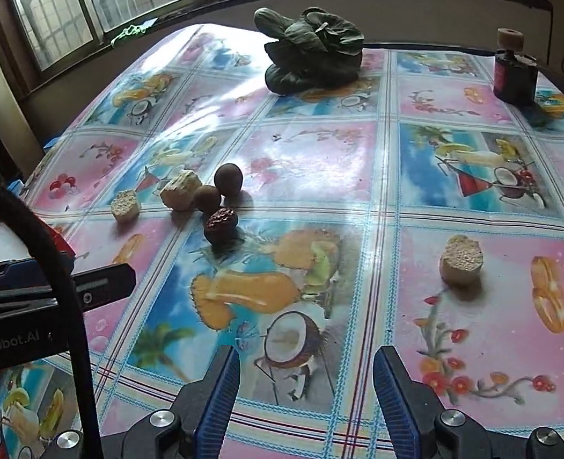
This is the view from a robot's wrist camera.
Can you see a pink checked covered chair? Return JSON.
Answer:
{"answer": false}
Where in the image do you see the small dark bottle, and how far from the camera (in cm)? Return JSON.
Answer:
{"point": [515, 69], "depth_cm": 28.3}
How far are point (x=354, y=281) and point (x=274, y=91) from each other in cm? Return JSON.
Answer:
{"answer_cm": 32.0}
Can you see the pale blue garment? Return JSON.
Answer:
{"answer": false}
